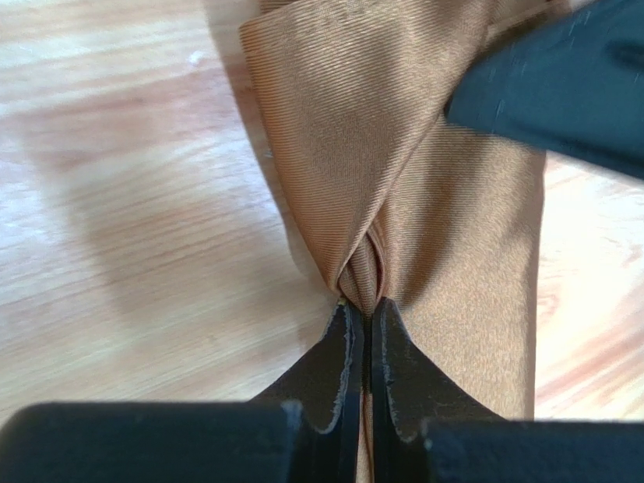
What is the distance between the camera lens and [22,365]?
0.406ft

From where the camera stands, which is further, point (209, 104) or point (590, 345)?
point (590, 345)

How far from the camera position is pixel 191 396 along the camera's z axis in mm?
142

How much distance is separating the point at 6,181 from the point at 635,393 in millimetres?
265

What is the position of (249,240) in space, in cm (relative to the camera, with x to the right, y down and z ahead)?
(-1.9, 0.0, 13.6)

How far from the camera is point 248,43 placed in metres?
0.118

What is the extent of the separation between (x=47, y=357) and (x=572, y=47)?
0.454 ft

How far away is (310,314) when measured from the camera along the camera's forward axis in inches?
5.88

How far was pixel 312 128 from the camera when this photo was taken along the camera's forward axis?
0.122 metres

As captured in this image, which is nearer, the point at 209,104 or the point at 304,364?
the point at 304,364

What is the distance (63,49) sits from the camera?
0.109 meters

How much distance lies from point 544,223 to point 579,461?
0.161 meters

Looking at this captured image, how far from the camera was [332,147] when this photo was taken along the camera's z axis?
122mm

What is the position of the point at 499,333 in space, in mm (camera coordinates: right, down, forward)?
(61, 32, 169)

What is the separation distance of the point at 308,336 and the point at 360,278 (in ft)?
0.096

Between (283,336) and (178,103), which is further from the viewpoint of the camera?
(283,336)

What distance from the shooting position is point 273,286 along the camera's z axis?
143mm

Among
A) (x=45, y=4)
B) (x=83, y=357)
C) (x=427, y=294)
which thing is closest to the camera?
(x=45, y=4)

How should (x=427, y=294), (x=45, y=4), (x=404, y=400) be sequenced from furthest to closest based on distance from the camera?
(x=427, y=294)
(x=45, y=4)
(x=404, y=400)

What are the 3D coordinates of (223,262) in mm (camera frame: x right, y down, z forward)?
(-25, 6, 135)

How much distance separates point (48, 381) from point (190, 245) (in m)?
0.046

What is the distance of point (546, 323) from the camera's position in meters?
0.191

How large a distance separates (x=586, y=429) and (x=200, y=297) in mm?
115
